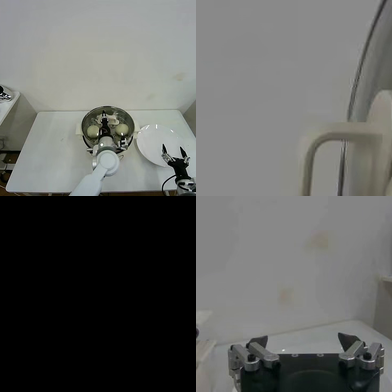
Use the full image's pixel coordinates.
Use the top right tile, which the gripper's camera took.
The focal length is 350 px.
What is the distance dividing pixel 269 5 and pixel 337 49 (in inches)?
4.18

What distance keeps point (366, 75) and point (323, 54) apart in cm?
20.7

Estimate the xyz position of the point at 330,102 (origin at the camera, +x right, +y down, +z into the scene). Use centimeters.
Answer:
(4.9, 0.7, 48.2)

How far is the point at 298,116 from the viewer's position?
0.478 meters

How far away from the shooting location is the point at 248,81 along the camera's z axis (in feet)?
1.523

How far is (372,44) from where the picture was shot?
0.257 metres

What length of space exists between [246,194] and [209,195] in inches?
2.01

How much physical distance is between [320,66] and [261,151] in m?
0.140

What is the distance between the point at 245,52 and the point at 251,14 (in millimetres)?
49

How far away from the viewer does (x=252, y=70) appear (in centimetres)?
46.4

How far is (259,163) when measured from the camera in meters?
0.475

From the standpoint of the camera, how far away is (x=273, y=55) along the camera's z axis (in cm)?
46.8

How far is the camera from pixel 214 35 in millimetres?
454

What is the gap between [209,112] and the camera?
1.504 feet

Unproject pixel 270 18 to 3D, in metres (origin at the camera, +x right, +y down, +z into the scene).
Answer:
(-0.031, -0.102, 0.463)

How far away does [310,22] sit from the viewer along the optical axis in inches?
18.57

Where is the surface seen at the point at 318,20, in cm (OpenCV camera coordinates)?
(3.2, -10.1, 47.3)

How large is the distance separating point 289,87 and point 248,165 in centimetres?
12.2
